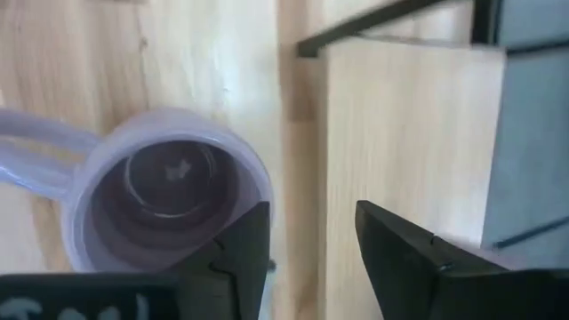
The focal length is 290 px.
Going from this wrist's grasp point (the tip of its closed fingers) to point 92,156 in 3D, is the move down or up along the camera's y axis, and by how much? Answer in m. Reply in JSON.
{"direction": "up", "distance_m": 0.020}

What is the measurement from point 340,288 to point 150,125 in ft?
0.67

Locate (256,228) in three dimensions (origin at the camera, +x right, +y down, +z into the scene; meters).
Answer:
(-0.008, 0.019, 0.082)

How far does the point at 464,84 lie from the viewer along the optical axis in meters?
0.26

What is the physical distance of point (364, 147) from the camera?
22.4 cm

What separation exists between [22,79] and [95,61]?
0.04 meters

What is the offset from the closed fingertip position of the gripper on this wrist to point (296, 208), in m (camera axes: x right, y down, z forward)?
(-0.001, 0.024, 0.154)

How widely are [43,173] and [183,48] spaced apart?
13.0cm

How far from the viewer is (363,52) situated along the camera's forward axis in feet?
0.69

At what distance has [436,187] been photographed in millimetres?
266

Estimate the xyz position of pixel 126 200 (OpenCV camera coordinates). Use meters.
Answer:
(-0.106, 0.026, 0.192)

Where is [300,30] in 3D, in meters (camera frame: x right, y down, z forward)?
(0.011, -0.107, 0.234)

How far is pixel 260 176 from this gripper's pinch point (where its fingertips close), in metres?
0.03

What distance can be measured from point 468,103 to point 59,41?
318mm

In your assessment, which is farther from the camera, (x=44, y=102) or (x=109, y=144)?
(x=44, y=102)

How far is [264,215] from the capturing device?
0.307 feet

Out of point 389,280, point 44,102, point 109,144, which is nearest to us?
point 389,280

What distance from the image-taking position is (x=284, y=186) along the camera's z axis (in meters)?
0.25

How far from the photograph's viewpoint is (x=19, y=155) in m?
0.10

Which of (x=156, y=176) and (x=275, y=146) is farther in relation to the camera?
(x=275, y=146)

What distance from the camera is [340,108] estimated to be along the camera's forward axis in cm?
20.9

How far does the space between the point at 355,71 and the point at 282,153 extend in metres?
0.09

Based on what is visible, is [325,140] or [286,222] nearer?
[325,140]

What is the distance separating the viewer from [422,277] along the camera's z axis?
0.06 m

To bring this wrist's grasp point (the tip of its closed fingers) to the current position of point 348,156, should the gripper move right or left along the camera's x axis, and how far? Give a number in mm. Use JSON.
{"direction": "right", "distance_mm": 36}

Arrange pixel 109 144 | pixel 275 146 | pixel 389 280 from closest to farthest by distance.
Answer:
pixel 389 280 < pixel 109 144 < pixel 275 146

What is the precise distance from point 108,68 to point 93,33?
0.02m
